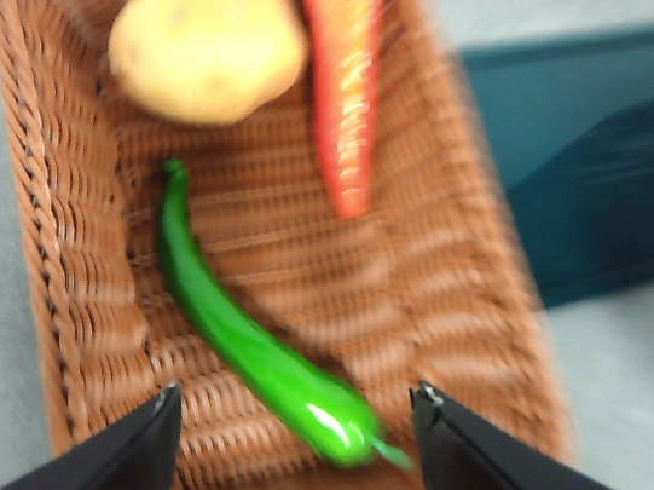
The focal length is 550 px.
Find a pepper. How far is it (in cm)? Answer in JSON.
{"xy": [312, 399], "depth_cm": 23.2}
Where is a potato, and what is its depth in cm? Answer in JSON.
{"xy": [197, 61], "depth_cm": 24.4}
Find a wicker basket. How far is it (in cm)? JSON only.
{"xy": [399, 295], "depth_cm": 28.3}
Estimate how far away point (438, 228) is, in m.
0.263
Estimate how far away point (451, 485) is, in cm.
10.9
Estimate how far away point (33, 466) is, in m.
0.250
